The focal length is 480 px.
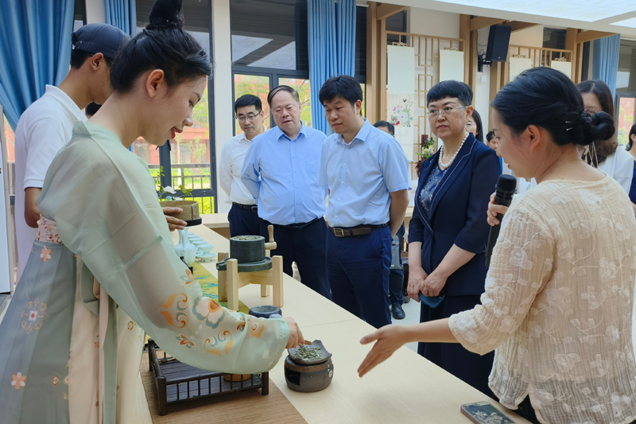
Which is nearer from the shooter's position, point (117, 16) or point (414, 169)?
point (117, 16)

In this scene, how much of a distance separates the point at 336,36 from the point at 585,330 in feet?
20.5

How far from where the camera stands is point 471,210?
6.71 feet

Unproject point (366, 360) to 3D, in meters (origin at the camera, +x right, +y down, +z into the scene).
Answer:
(0.12, 0.37, 1.19)

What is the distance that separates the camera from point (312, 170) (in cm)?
359

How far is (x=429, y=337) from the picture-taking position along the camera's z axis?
3.72 ft

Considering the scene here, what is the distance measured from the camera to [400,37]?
23.8 ft

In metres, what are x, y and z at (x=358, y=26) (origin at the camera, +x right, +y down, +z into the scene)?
(0.59, -2.74, 7.11)

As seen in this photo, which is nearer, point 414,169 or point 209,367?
point 209,367

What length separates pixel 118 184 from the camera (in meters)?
0.83

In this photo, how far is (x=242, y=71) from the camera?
645cm

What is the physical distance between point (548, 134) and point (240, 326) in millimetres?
821

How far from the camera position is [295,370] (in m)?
1.24

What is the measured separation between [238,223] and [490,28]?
562 cm

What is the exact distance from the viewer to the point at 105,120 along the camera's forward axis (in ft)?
3.06

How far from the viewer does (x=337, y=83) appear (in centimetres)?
281

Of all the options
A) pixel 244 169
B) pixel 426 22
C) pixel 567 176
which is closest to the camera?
pixel 567 176

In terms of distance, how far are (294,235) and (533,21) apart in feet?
17.6

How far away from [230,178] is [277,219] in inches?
44.8

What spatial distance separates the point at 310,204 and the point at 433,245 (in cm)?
139

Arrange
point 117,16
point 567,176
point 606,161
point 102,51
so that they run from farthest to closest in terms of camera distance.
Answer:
point 117,16 > point 606,161 > point 102,51 > point 567,176

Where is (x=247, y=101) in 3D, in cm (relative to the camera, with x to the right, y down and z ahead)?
(-60, -94, 410)

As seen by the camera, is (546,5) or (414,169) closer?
(546,5)
